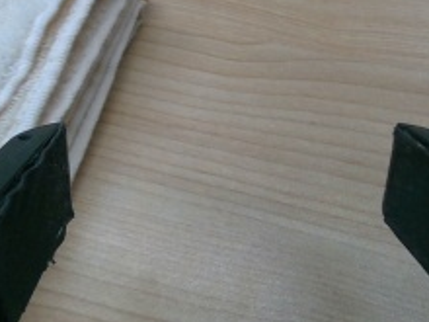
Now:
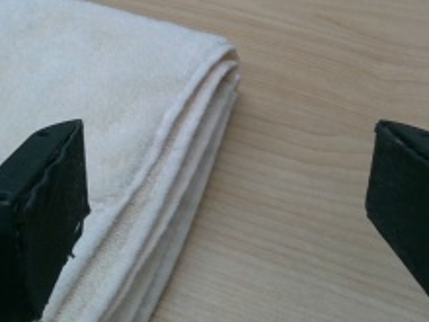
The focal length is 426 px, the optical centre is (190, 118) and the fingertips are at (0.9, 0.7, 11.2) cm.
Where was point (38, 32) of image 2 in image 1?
out of view
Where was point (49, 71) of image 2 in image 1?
out of view
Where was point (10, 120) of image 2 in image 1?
out of view
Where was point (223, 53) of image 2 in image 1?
out of view
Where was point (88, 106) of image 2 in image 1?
out of view
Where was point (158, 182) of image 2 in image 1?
[28, 100]
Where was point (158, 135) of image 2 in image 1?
[29, 44]
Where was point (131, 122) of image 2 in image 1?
out of view
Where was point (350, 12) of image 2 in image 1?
out of view
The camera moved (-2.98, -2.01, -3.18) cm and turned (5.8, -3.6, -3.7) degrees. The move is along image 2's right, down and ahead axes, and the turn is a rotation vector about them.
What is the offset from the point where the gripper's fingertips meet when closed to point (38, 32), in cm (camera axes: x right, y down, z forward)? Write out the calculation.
In image 1: out of view, so can't triangulate
Depth: about 21.2 cm
Right of the camera = (x - centre x) * depth / focal length = (38 - 190) * 21.2 / 426 = -7.6 cm
Down from the camera = (y - centre y) * depth / focal length = (32 - 118) * 21.2 / 426 = -4.3 cm
Offset = (right, down, depth) - fingertips = (-7.6, -4.3, 21.2) - (0.9, 0.7, 11.2) = (-8.5, -5.0, 10.0) cm
Between the fingers? no
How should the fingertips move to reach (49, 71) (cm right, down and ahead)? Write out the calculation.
In image 1: out of view, so can't triangulate
Depth: about 19.8 cm
Right of the camera = (x - centre x) * depth / focal length = (49 - 190) * 19.8 / 426 = -6.6 cm
Down from the camera = (y - centre y) * depth / focal length = (71 - 118) * 19.8 / 426 = -2.2 cm
Offset = (right, down, depth) - fingertips = (-6.6, -2.2, 19.8) - (0.9, 0.7, 11.2) = (-7.5, -2.9, 8.6) cm
Between the fingers? no
